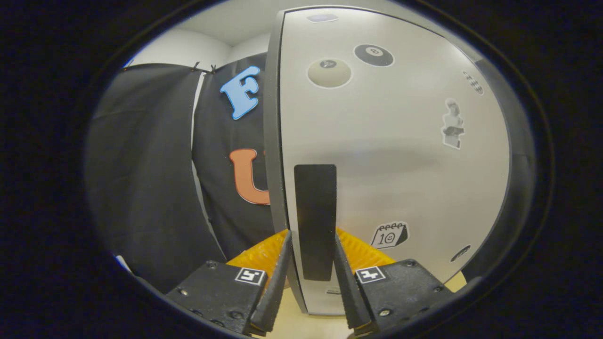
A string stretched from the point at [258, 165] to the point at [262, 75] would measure 541 millimeters.
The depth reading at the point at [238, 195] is 717 millimeters.
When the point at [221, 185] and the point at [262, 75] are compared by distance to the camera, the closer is the point at [262, 75].
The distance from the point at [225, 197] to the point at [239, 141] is 357 millimeters.
